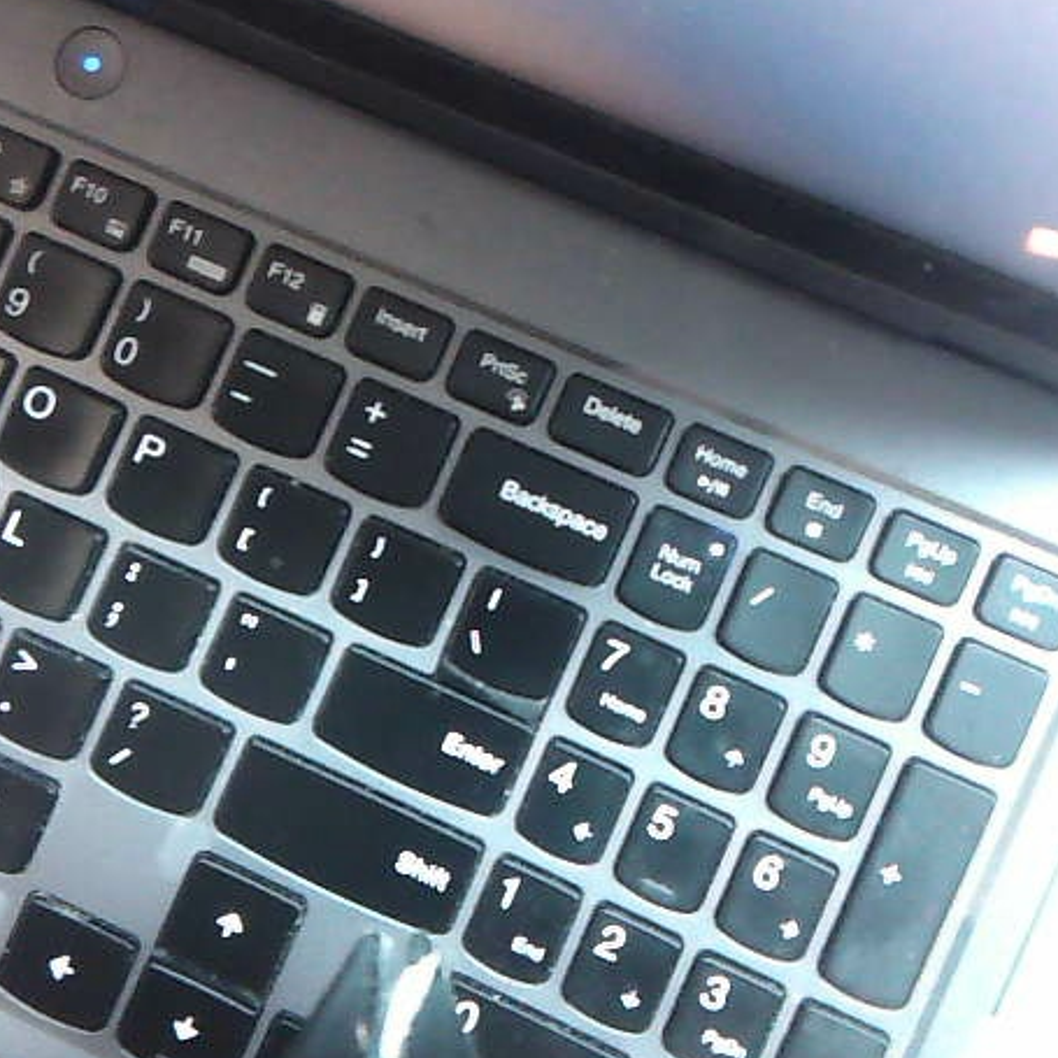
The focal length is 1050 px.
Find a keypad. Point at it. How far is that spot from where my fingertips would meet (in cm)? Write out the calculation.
Where the fingertips would meet: at (388, 936), depth ≈ 9.6 cm
Keypad: at (429, 622), depth ≈ 15.9 cm
Forward = object depth - fingertip depth = 15.9 - 9.6 = 6.3 cm
Right of the fingertips ≈ 0.0 cm
Down from the fingertips ≈ -2.3 cm
Straight-line distance = √(forward² + right² + down²) = √(6.3² + 0.0² + (-2.3)²) = 6.7 cm
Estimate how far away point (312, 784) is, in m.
0.159
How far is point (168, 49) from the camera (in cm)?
16.4
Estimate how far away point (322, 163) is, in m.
0.161
